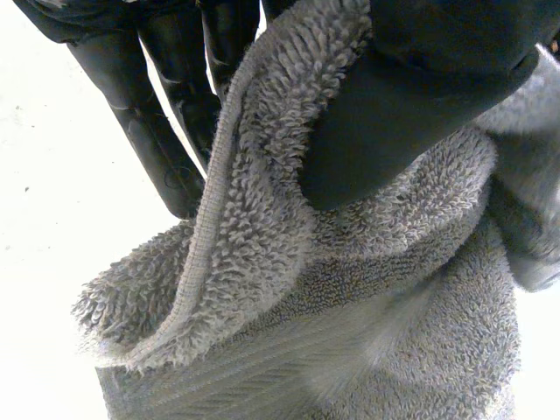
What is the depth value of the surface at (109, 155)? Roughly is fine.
Close to 58 cm.
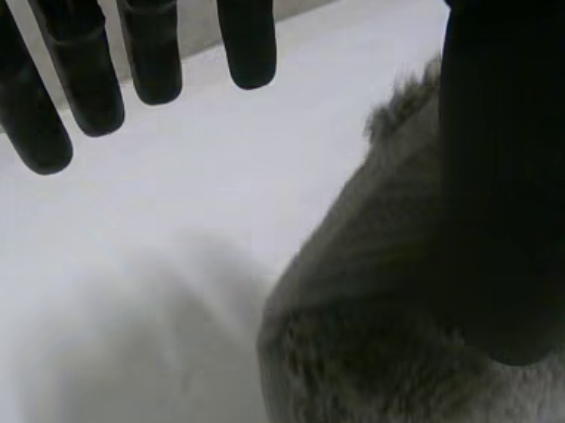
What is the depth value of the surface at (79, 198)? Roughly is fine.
Close to 46 cm.
